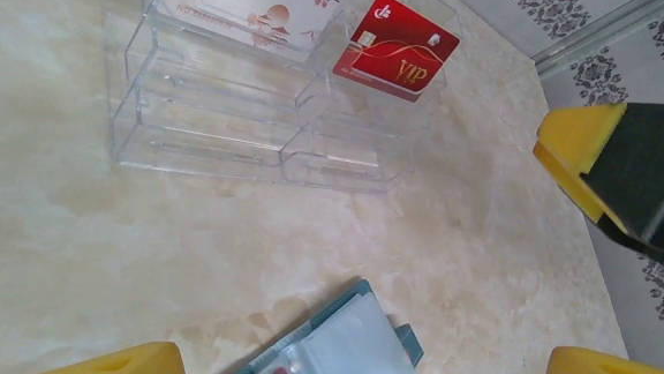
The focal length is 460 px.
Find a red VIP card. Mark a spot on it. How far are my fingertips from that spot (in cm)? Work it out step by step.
Where the fingertips would meet: pixel (365, 368), depth ≈ 9.4 cm
Red VIP card: pixel (398, 49), depth ≈ 28.8 cm
Ahead = object depth − fingertip depth = 28.8 − 9.4 = 19.4 cm
Right of the fingertips ≈ 2.3 cm
Down from the fingertips ≈ -13.1 cm
Straight-line distance = √(ahead² + right² + down²) = √(19.4² + 2.3² + (-13.1)²) = 23.5 cm
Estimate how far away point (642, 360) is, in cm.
68.3
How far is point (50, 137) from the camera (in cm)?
19.3
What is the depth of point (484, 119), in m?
0.545
